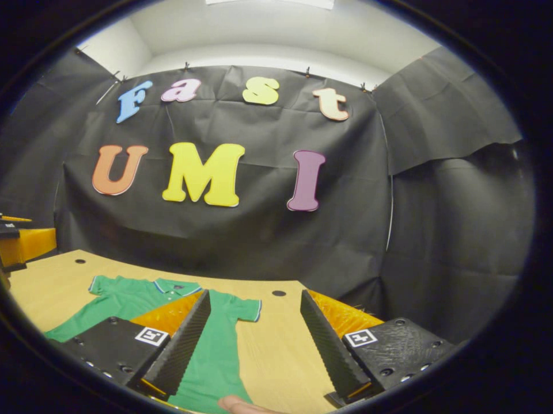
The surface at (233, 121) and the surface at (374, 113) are 86 cm apart.
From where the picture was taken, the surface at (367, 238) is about 80 cm away.
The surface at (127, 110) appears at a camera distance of 68 cm.
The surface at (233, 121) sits 80 cm from the camera.
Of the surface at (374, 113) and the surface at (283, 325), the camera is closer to the surface at (283, 325).
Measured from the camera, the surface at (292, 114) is 86 cm away.
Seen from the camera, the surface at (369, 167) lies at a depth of 84 cm.
